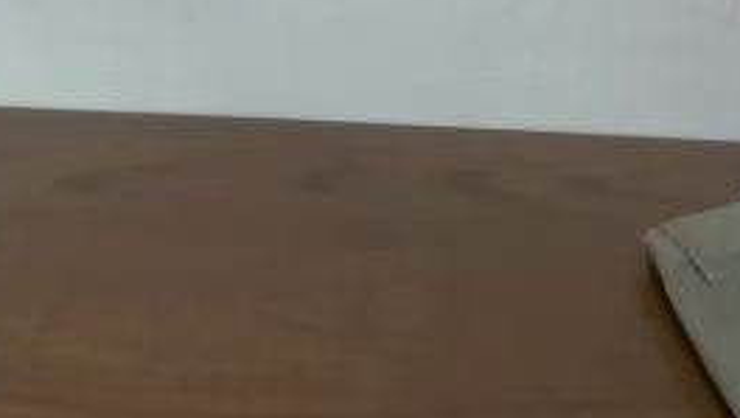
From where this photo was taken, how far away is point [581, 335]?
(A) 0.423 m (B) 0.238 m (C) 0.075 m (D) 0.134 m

A

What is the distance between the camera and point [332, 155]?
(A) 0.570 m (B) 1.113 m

A

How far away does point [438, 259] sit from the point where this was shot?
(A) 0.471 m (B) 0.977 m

A

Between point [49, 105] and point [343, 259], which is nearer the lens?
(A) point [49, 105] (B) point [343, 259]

B

